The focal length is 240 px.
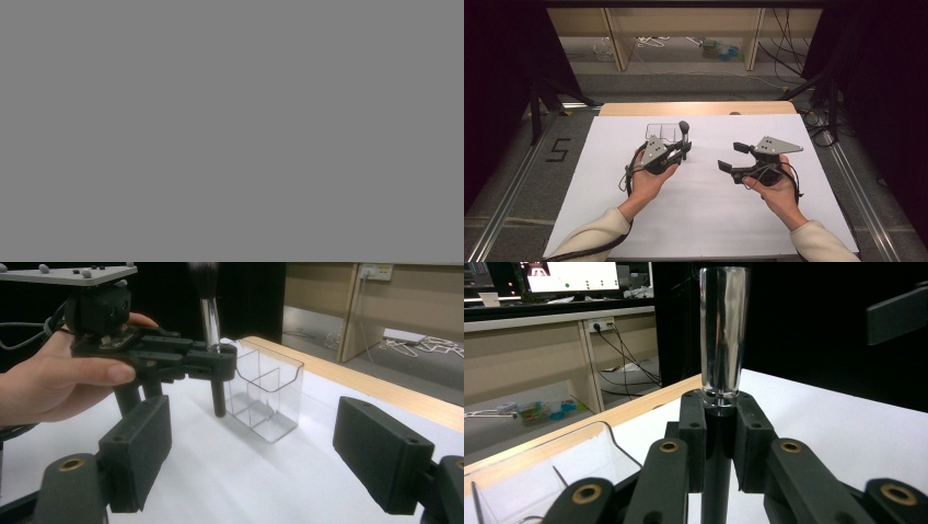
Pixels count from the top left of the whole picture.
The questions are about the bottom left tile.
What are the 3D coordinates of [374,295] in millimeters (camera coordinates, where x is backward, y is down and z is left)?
(-1442, -597, -868)

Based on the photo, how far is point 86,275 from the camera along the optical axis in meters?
0.165

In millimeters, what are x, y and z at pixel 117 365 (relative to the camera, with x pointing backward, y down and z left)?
(-179, -21, 86)

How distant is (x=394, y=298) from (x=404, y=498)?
5.499ft

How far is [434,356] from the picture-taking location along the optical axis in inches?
71.29

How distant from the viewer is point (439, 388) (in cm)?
149.2

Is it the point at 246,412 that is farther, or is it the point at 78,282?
the point at 246,412

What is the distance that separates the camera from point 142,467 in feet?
0.237

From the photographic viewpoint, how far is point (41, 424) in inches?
15.74

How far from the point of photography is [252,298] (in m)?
1.183

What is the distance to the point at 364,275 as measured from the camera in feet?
4.644

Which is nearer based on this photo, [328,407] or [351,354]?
[328,407]

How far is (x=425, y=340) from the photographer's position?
80.35 inches

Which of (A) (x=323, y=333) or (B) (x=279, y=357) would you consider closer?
(B) (x=279, y=357)

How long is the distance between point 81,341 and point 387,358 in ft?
6.972

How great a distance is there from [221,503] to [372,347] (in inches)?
85.17

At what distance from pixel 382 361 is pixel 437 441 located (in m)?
1.778
